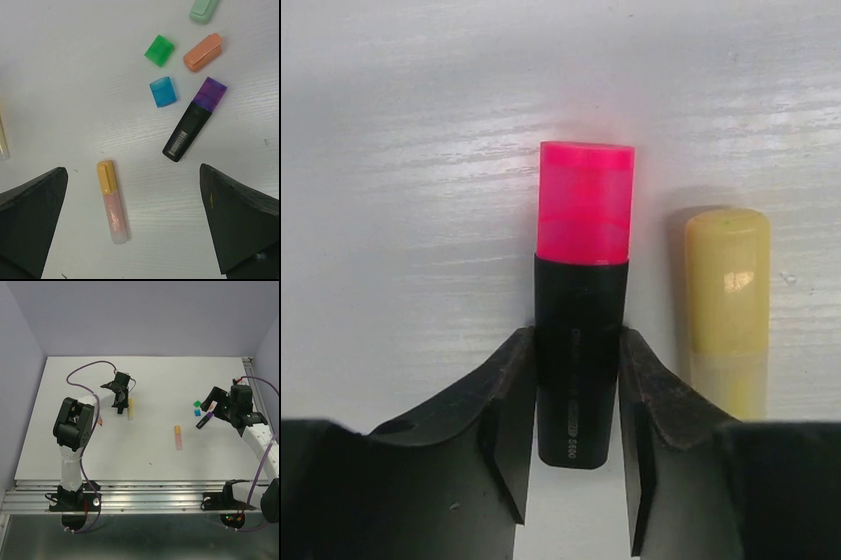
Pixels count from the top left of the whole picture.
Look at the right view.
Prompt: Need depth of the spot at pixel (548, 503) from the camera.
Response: Roughly 17.0 centimeters.

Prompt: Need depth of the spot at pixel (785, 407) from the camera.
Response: Roughly 15.0 centimeters.

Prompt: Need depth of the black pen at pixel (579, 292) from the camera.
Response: Roughly 12.8 centimeters.

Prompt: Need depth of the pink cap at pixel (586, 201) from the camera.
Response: Roughly 12.0 centimeters.

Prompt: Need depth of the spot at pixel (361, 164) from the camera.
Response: Roughly 13.9 centimeters.

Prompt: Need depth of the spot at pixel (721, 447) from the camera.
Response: Roughly 3.2 centimeters.

